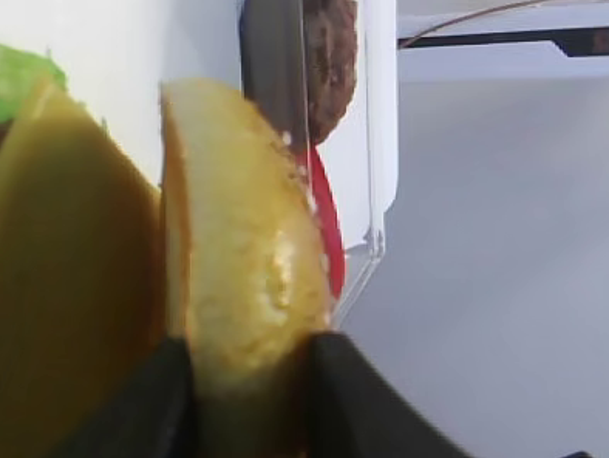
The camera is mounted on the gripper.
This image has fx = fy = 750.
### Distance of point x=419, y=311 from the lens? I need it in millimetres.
1901 millimetres

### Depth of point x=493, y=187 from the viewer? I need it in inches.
69.6 inches

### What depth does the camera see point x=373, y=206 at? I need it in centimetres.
45.1 centimetres

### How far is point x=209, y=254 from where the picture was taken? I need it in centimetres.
11.0 centimetres

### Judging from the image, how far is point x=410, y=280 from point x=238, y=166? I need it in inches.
70.7 inches

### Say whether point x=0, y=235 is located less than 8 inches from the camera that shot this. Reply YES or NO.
YES

